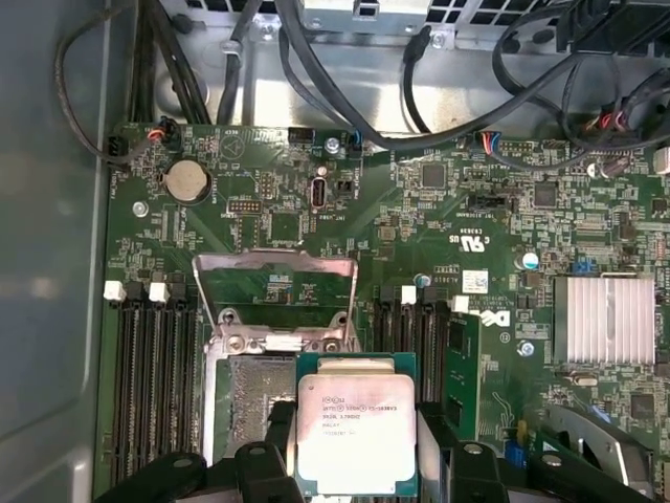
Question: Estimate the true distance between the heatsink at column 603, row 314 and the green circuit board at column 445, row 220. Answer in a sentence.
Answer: Measured point to point, the heatsink at column 603, row 314 and the green circuit board at column 445, row 220 are 8.9 centimetres apart.

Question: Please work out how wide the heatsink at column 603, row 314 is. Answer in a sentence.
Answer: The real-world width of the heatsink at column 603, row 314 is close to 4.7 centimetres.

